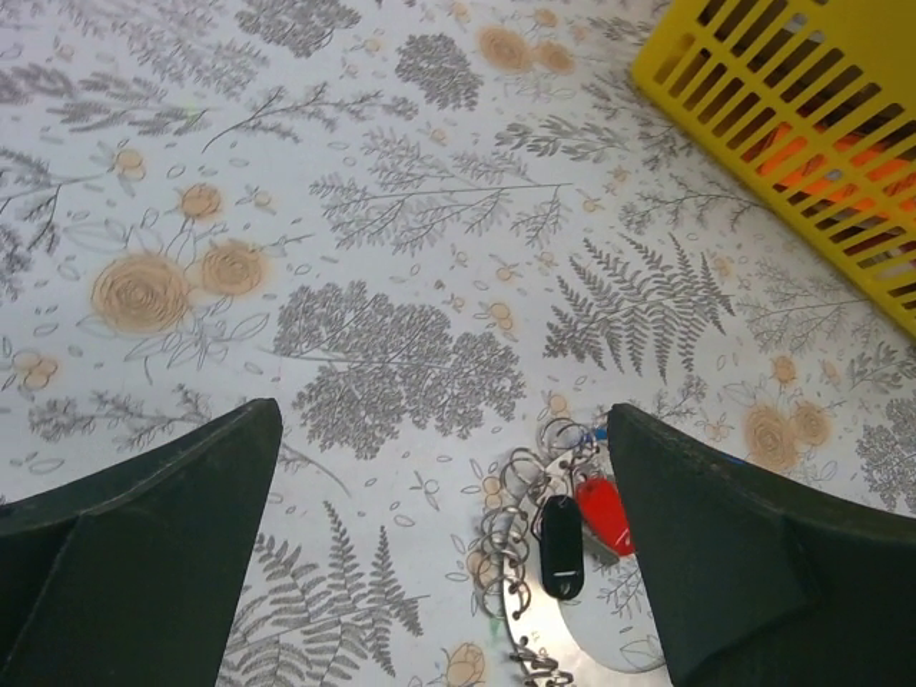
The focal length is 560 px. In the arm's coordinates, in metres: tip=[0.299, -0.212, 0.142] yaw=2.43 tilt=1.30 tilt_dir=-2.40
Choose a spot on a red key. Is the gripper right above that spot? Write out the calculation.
Red key: at (598, 501)
Where the gripper would land: (340, 486)
Gap right in the image: about 0.127 m
Gap up in the image: about -0.003 m
Image right, in the arm's axes = (cos(yaw), sin(yaw)) = (cos(2.43), sin(2.43)) = (-0.757, 0.653)
Image up, in the arm's axes = (-sin(yaw), cos(yaw)) = (-0.653, -0.757)
Move = gap right * image right + gap up * image up = 0.127 * (-0.757, 0.653) + (-0.003) * (-0.653, -0.757) = (-0.094, 0.085) m
New position = tip + move = (0.299, -0.212) + (-0.094, 0.085) = (0.205, -0.127) m
Length of the move = sqrt((-0.094)^2 + 0.085^2) = 0.127 m
Lined up (within 0.02 m)? 0.127 >= 0.02, so no
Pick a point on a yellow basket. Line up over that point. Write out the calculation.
Yellow basket: at (793, 89)
Where the gripper would land: (340, 486)
Gap right in the image: about 0.249 m
Gap up in the image: about 0.247 m
Image right, in the arm's axes = (cos(yaw), sin(yaw)) = (cos(2.43), sin(2.43)) = (-0.757, 0.653)
Image up, in the arm's axes = (-sin(yaw), cos(yaw)) = (-0.653, -0.757)
Move = gap right * image right + gap up * image up = 0.249 * (-0.757, 0.653) + 0.247 * (-0.653, -0.757) = (-0.350, -0.024) m
New position = tip + move = (0.299, -0.212) + (-0.350, -0.024) = (-0.051, -0.236) m
Length of the move = sqrt((-0.350)^2 + (-0.024)^2) = 0.351 m
Lined up before the move (within 0.02 m)? 0.351 >= 0.02, so no
